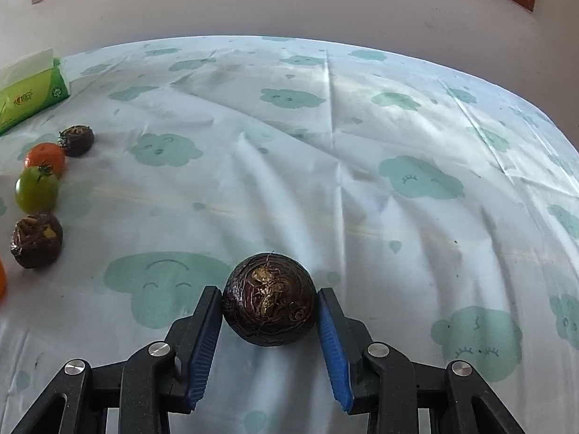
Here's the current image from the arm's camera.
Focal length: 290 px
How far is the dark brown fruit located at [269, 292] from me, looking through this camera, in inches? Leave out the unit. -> 4
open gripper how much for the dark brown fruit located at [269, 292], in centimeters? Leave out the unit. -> 4
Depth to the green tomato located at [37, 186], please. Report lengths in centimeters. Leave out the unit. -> 15
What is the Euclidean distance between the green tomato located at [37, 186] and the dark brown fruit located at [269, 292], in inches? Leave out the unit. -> 7
